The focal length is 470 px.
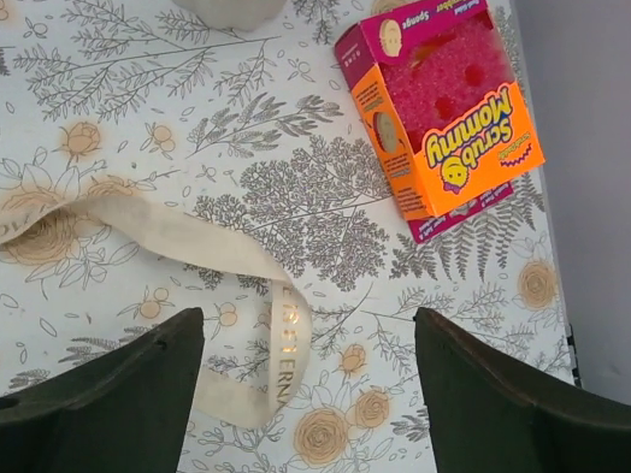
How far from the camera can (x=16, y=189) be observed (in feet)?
0.852

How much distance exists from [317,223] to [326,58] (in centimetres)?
11.5

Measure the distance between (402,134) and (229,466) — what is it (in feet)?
0.781

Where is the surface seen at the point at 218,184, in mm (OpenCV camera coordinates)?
(-61, -32, 300)

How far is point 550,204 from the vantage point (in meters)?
0.426

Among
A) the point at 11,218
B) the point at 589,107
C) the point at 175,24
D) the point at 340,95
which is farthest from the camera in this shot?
the point at 589,107

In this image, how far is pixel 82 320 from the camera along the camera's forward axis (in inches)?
10.50

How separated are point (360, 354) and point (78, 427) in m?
0.271

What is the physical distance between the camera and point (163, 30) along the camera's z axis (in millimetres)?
294

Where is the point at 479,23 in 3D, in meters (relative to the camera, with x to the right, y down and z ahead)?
(0.114, -0.148, 0.333)

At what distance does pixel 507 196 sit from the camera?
1.257 ft

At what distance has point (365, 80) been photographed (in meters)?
0.314

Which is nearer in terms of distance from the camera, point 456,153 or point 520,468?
point 520,468

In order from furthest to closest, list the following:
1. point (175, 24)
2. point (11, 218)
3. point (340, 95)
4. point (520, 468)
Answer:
1. point (340, 95)
2. point (175, 24)
3. point (11, 218)
4. point (520, 468)

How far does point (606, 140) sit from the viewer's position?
1.234ft

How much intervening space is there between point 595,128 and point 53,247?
0.402 meters

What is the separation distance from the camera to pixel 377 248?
338mm

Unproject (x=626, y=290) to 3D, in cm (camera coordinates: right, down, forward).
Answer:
(25.4, 4.4, 38.2)

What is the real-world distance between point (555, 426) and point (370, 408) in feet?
0.923

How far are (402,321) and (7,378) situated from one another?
0.249m

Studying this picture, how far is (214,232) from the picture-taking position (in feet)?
0.970

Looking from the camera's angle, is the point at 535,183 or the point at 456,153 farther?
the point at 535,183

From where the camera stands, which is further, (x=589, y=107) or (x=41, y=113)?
(x=589, y=107)
